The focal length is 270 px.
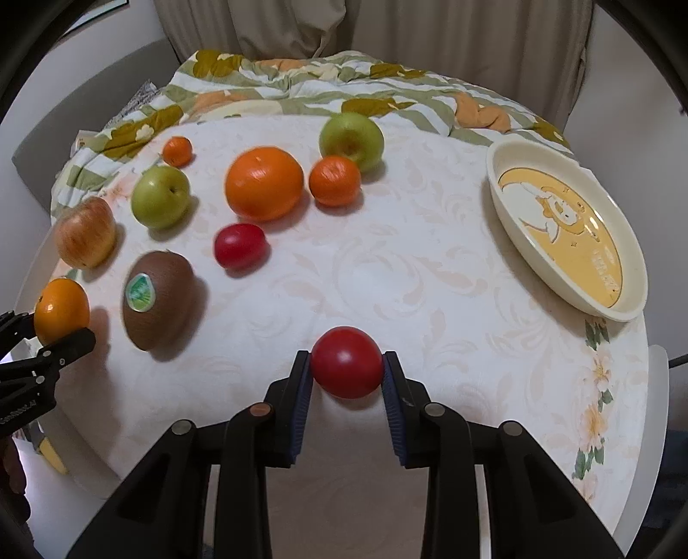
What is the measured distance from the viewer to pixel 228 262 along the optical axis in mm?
151

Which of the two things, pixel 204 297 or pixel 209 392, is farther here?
pixel 204 297

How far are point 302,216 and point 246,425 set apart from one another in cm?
14.8

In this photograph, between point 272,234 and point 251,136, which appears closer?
point 272,234

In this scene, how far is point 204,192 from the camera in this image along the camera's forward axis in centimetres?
20.2

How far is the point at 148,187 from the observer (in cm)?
14.8

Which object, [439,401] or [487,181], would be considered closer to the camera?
[439,401]

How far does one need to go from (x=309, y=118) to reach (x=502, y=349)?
0.298 metres

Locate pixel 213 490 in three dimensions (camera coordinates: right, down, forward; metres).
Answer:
(-0.071, 0.107, 0.100)

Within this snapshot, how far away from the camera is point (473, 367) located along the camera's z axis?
0.433ft

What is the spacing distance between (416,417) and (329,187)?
145 millimetres

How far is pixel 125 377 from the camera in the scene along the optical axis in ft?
0.422

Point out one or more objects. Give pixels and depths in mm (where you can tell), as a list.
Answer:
- kiwi (158, 300): 118 mm
- plate (568, 232)
- small red tomato (346, 361): 103 mm
- worktop (409, 275): 159 mm

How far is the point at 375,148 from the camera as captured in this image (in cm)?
17.4

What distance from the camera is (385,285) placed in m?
0.156

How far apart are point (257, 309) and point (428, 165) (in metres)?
0.187

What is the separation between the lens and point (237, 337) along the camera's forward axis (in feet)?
0.469

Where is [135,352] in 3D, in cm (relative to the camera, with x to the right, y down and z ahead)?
(-14.6, 4.0, 13.7)
